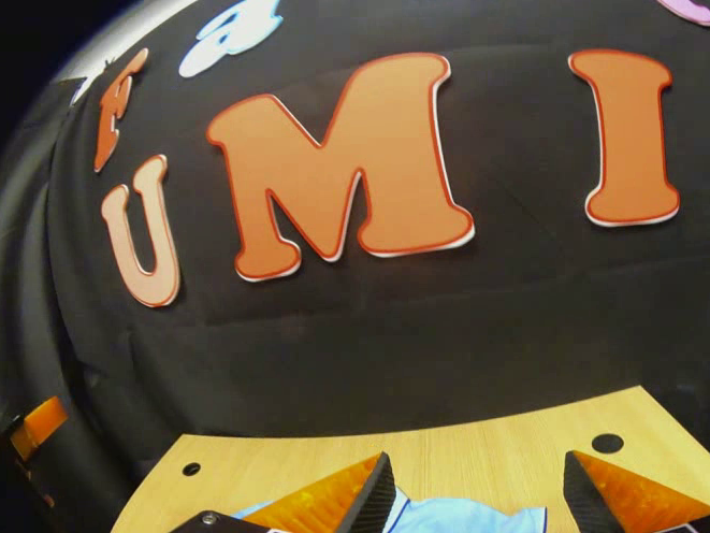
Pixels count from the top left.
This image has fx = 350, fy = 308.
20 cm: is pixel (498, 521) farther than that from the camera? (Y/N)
Y
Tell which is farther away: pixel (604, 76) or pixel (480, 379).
Of pixel (604, 76) and pixel (480, 379), the more remote from the camera is pixel (480, 379).
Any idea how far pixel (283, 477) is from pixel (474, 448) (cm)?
Pixel (474, 448) lies at a distance from pixel (283, 477) of about 35.2 cm.
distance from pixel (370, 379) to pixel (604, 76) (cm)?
The real-world distance between pixel (370, 379) and pixel (604, 76) is approximately 61.4 cm.
